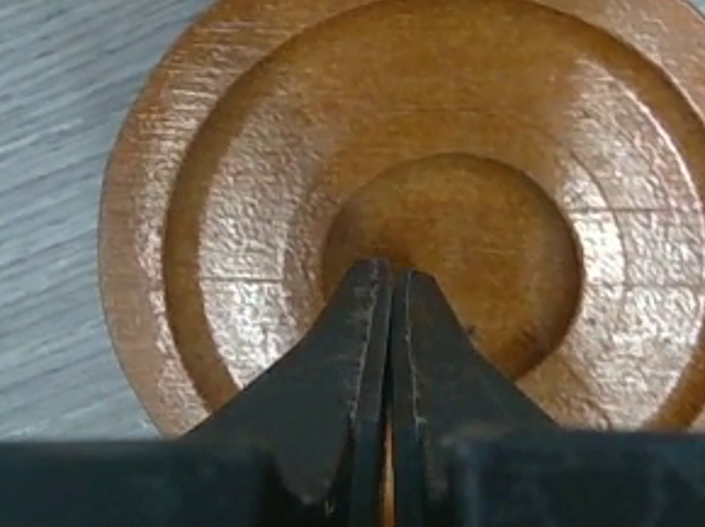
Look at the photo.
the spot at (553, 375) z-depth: 154 mm.
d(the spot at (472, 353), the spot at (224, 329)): 61 mm.
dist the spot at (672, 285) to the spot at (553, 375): 24 mm.
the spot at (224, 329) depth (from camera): 157 mm.
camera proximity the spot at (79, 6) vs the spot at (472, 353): The spot at (472, 353).
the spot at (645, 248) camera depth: 146 mm.
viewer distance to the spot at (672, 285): 147 mm.
